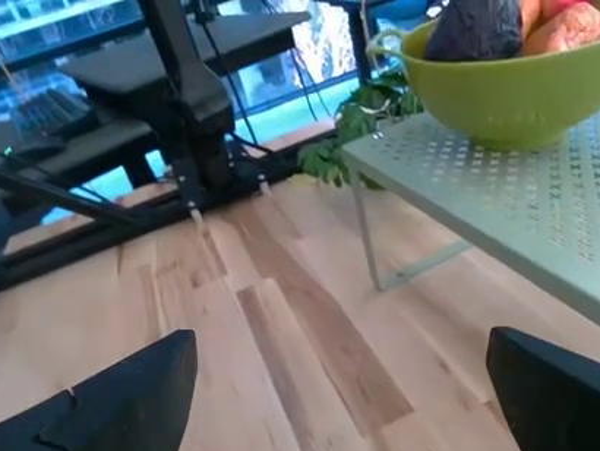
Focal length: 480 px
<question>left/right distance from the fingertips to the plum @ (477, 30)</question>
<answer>Right 0.082 metres.</answer>
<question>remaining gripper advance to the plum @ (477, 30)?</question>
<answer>0.192 metres.</answer>
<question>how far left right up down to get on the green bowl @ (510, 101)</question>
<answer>Right 0.099 metres and up 0.049 metres.</answer>
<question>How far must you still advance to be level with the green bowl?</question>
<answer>0.177 metres.</answer>
